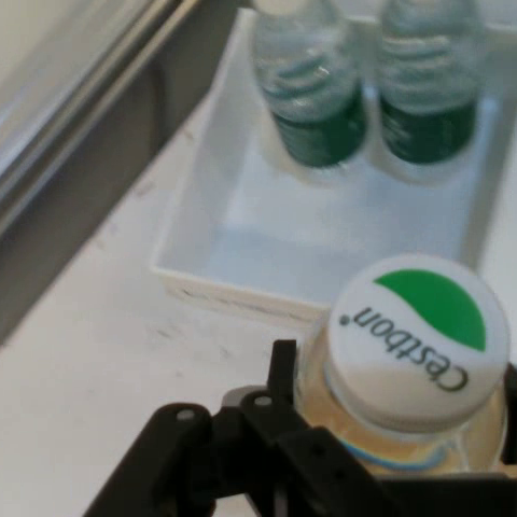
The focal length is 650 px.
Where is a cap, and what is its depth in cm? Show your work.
Location: (418, 329)
Endpoints: (328, 340), (508, 346)
Apparent size = sqrt((508 - 328)**2 + (346 - 340)**2) = 180 px
Real size ~ 3.6 cm
Distance from the camera = focal length * real size / apparent size = 650 * 3.6 / 180 = 13.0 cm
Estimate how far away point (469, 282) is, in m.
0.142
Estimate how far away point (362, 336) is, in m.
0.138
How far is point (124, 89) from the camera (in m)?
0.638
